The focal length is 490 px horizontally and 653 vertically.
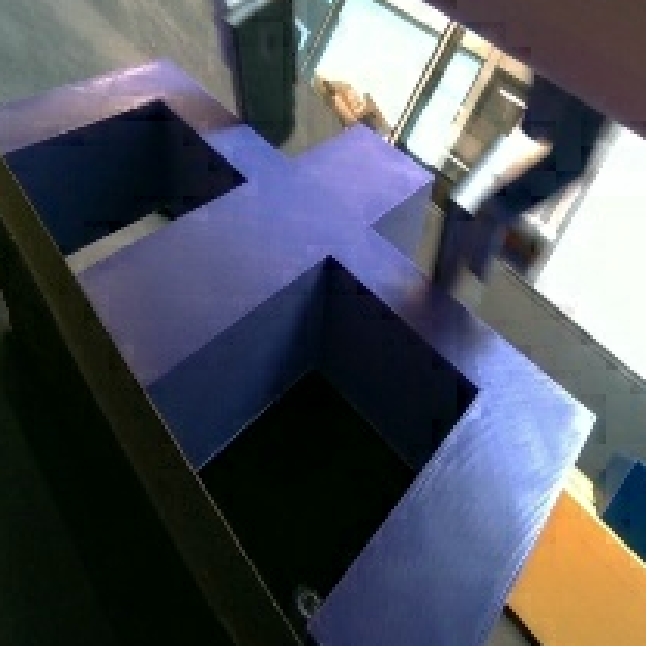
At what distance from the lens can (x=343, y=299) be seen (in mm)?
171

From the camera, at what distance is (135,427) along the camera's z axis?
0.070 meters

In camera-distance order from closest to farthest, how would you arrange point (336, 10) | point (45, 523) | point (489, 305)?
point (45, 523) → point (489, 305) → point (336, 10)

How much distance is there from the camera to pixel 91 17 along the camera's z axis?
0.990 feet

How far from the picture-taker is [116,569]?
9.8cm

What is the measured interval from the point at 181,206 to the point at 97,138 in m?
0.044

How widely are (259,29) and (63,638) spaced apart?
6.76 inches

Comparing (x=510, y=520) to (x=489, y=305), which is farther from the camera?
(x=489, y=305)

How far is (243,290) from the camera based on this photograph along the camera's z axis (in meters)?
0.152

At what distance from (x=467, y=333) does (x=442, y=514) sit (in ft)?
0.172

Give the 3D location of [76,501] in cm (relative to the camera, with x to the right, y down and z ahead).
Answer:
(-5.4, 2.9, 10.5)

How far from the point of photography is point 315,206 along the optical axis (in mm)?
182

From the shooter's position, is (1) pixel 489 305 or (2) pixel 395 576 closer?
(2) pixel 395 576

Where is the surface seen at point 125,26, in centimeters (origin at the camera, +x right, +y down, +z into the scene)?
(-13.5, -15.2, 32.8)

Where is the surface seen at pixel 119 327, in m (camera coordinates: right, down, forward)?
(-0.057, 0.001, 0.137)

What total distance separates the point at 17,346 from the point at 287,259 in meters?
0.081

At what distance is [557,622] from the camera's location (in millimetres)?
219

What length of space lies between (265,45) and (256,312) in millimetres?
99

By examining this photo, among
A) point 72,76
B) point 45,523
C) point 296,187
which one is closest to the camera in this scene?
point 45,523

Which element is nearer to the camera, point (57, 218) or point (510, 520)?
point (510, 520)

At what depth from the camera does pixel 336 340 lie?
18.1cm

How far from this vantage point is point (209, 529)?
6.3 centimetres
